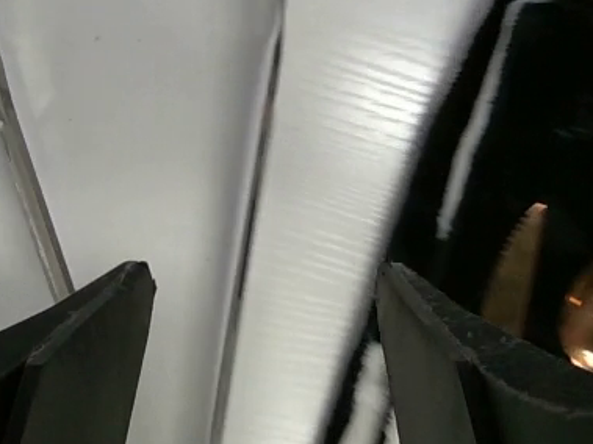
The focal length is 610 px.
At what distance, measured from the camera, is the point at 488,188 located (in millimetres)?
234

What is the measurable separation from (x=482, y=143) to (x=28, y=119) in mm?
172

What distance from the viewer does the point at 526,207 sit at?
0.24 meters

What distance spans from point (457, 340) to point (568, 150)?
6.78 inches

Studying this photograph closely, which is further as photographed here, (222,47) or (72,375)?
(222,47)

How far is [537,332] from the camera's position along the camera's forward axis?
0.795 feet

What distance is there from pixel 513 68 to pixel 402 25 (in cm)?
4.7

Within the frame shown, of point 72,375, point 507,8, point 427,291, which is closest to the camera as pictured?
point 72,375

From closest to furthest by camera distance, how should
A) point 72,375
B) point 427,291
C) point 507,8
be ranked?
point 72,375
point 427,291
point 507,8

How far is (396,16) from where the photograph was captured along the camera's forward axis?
0.24 m

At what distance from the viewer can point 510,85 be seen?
228mm

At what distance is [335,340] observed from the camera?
0.24m

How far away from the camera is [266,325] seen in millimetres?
240

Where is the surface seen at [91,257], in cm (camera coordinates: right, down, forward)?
(-7.8, 1.3, 23.2)

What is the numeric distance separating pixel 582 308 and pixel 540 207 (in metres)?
0.04

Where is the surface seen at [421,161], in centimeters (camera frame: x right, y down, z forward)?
(4.9, -2.4, 23.9)

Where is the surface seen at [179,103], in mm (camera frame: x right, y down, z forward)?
(-45, -46, 234)

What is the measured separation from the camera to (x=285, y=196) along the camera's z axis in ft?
0.79

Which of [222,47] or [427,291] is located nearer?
[427,291]

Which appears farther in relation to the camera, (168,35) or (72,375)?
(168,35)

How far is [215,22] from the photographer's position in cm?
23.5

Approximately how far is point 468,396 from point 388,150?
0.17 metres

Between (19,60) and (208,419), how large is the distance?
0.16 m
